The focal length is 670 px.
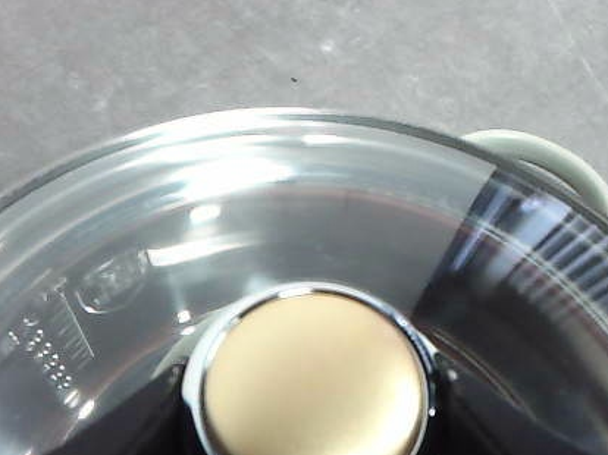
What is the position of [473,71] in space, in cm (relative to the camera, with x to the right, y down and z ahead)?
(11.3, -10.4, 44.5)

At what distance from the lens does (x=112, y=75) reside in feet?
1.408

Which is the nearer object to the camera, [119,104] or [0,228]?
[0,228]

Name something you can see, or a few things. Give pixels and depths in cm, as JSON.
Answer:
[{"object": "lid", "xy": [272, 244], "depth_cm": 19.7}]

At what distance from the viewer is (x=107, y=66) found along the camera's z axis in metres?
0.434

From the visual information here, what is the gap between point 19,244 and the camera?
17.6 centimetres

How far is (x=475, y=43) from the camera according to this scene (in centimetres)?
46.0

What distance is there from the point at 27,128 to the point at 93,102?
0.137 feet

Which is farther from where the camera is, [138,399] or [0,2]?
[0,2]

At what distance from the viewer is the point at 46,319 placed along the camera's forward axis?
0.588 feet

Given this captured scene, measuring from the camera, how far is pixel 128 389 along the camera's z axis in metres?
0.190

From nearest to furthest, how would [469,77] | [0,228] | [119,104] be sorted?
1. [0,228]
2. [119,104]
3. [469,77]

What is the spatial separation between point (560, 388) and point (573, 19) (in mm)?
376

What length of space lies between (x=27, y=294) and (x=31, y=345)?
0.045 feet

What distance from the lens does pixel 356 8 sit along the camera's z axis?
47.7 cm

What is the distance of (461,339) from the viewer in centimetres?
19.4

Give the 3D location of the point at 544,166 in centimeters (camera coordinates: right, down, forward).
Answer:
(9.0, -2.3, 25.0)

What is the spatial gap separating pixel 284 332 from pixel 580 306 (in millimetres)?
103
